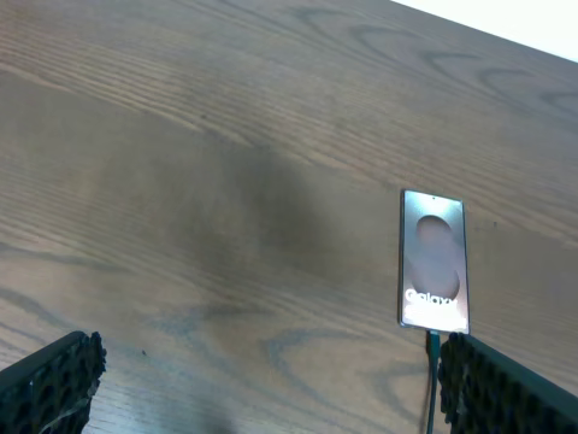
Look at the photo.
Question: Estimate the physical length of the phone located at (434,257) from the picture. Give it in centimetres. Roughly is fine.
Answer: 16 centimetres

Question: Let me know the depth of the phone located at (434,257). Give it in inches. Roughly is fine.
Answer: 17 inches

